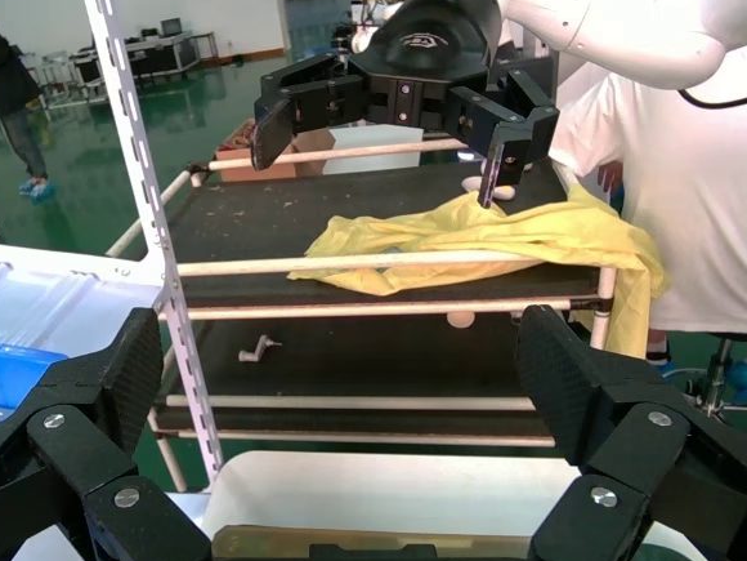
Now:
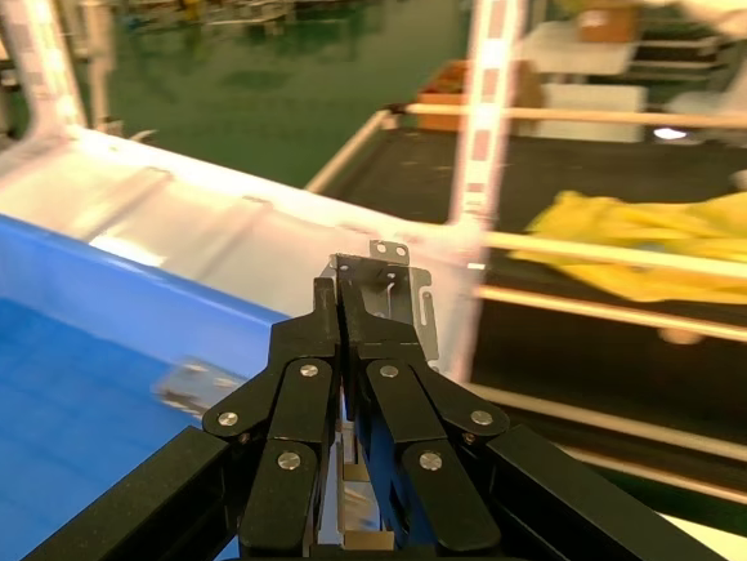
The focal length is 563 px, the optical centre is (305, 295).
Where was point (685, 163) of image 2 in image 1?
[432, 179]
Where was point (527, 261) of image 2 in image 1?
[301, 279]
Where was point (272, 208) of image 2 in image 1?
[12, 267]
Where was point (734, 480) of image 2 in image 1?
[505, 428]
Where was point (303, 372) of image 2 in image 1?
moved
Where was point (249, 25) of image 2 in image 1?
[91, 105]
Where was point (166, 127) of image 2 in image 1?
[11, 215]
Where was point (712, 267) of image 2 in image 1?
[427, 258]
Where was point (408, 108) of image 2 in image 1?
[211, 166]
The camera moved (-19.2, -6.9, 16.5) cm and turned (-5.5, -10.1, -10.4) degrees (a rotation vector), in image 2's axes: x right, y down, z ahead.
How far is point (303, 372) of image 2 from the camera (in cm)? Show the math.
Match in image 1: it moved, so can't triangulate
Depth by eye ≈ 12.1 cm
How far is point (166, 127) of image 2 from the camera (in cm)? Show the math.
Match in image 1: (11, 215)
Lens distortion: small
Corrected for the turn = (11, 215) rotated by (5.5, 10.1, 10.4) degrees = (145, 126)
Shift in x = 145 - 166 = -21 px
Pixels from centre = 145 - 305 = -160 px
Depth = (focal length * move right - pixels from centre * move ahead) / shift = (563 * (-19.2) - (-160) * 16.5) / (-21) = (-10809.6 - (-2640)) / (-21) = -8169.6 / (-21) = 389.0 cm
